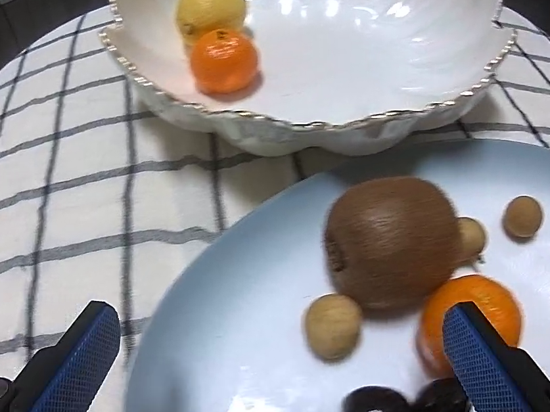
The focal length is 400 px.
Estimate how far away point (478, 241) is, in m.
0.18
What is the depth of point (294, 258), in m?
0.20
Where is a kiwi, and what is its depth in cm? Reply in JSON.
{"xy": [393, 236], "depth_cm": 15.4}
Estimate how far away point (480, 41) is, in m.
0.25
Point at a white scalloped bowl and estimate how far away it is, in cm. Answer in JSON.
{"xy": [375, 40], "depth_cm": 31.2}
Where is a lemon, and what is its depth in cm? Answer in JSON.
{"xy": [214, 4], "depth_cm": 26.4}
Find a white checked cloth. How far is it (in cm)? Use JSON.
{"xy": [72, 197], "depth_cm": 23.5}
